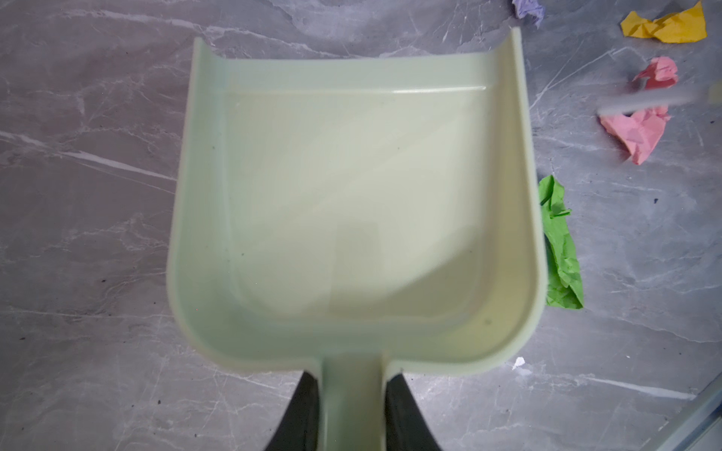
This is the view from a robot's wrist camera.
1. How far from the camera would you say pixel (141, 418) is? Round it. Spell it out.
twenty centimetres
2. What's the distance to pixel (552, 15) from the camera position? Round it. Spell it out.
twenty-five centimetres
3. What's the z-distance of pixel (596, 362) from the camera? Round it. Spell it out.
twenty-three centimetres
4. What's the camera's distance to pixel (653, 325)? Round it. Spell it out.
twenty-three centimetres
